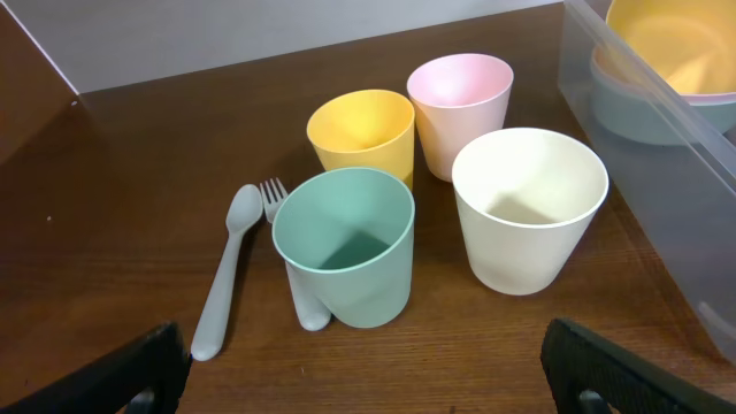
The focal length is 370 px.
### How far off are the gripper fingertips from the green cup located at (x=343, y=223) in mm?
158

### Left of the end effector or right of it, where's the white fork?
left

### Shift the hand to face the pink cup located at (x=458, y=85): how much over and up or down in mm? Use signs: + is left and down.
[-74, -27]

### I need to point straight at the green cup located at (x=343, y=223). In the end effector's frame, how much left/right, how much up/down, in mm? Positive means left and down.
[17, 48]

